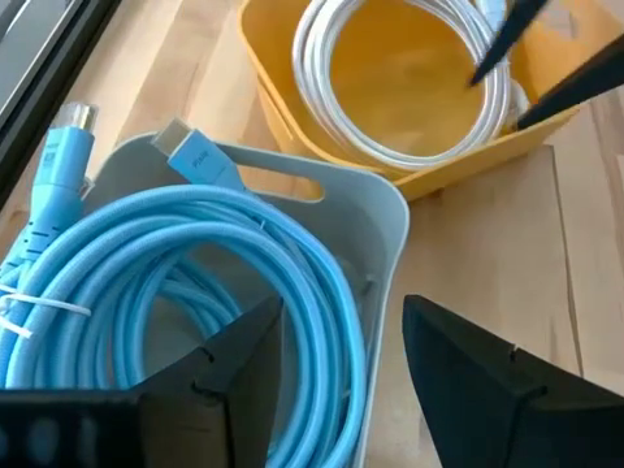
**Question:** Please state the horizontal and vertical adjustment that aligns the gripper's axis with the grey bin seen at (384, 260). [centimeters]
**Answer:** 2.7 right, 2.1 down

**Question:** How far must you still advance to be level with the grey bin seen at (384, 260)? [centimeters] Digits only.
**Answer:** 8.4

